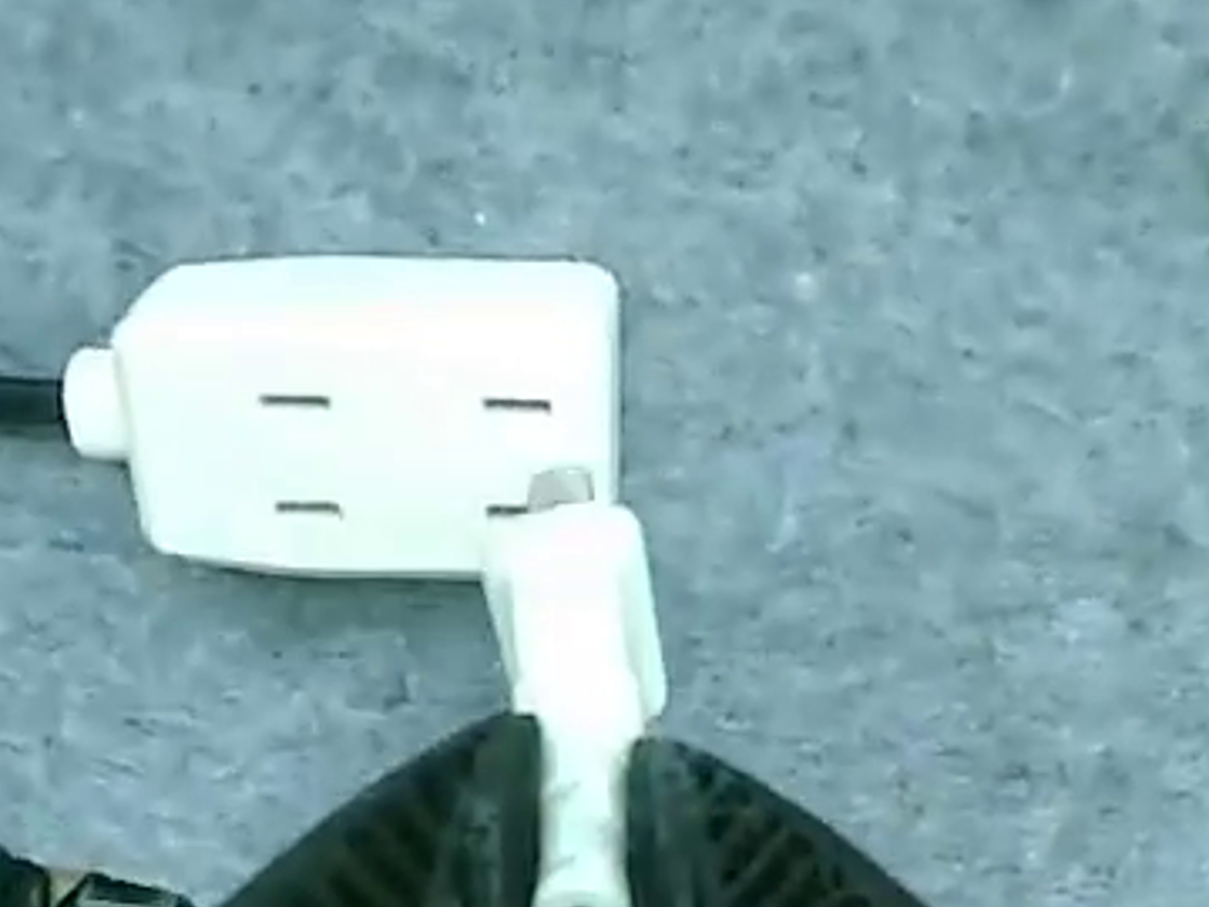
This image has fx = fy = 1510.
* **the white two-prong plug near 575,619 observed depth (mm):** 140
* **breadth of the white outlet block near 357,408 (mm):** 32
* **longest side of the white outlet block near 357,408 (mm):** 56
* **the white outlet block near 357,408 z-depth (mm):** 148
